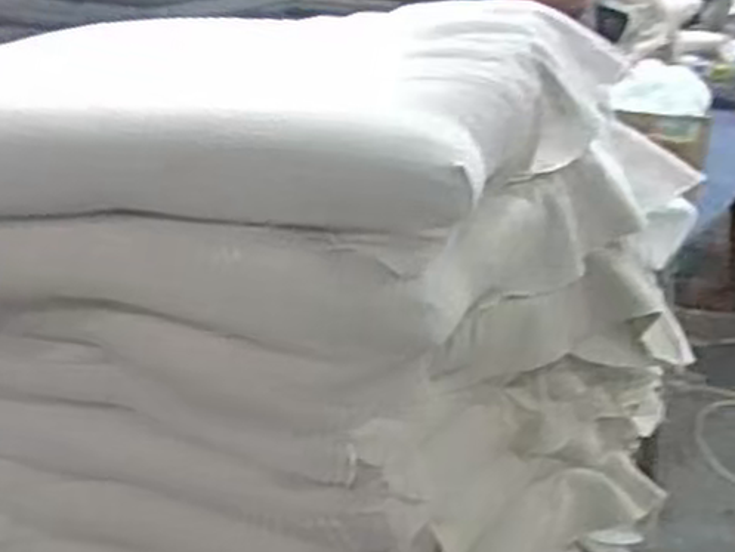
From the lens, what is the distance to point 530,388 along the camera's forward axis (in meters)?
0.929

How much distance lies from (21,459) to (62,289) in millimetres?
259

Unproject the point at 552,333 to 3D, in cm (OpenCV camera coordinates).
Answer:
(14.1, 4.4, 85.9)

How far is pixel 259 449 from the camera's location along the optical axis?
2.563 ft

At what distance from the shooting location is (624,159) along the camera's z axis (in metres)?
0.962

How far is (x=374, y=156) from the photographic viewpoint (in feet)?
2.154

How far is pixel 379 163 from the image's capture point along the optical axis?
0.655 m

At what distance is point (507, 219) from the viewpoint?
0.753 meters

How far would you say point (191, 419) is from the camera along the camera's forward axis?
2.661ft

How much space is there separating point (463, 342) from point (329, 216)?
0.165m

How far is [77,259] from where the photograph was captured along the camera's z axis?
744 millimetres

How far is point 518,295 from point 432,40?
0.205 metres

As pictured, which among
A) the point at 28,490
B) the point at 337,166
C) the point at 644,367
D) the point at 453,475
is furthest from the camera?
the point at 644,367

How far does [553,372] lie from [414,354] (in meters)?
0.300

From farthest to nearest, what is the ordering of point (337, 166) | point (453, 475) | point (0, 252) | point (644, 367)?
point (644, 367) → point (453, 475) → point (0, 252) → point (337, 166)

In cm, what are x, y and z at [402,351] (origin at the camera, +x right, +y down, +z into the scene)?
(2.1, 4.5, 67.1)

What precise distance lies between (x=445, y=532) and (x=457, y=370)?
0.146 m

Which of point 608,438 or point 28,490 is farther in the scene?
point 608,438

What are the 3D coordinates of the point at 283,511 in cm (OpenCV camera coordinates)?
(-6.3, 17.7, 83.7)

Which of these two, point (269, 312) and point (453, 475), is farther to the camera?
point (453, 475)

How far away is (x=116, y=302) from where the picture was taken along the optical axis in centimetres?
74.9

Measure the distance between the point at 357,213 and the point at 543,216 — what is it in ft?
0.632

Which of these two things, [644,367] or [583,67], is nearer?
[583,67]
